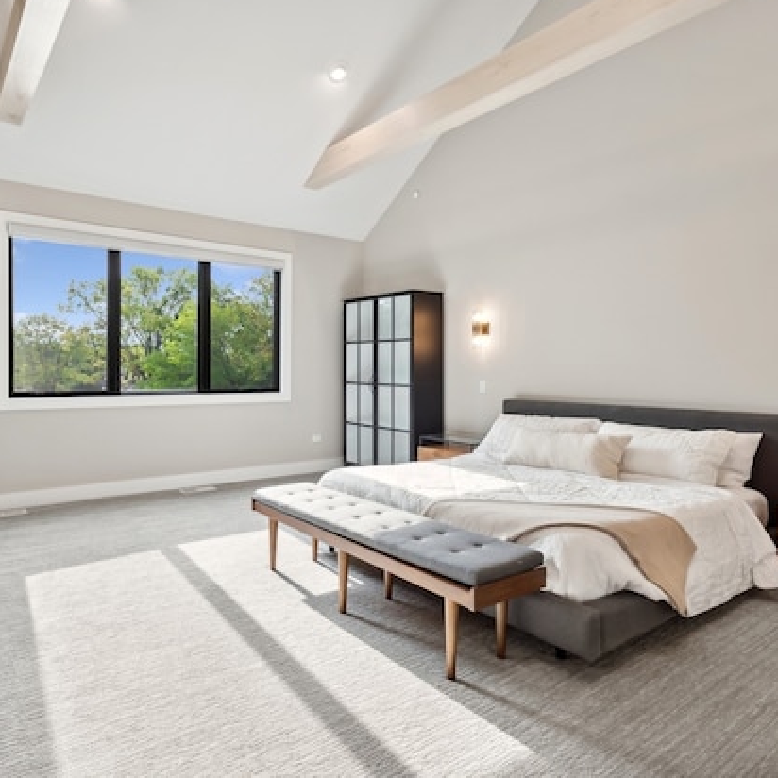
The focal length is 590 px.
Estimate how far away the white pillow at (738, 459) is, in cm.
365.6
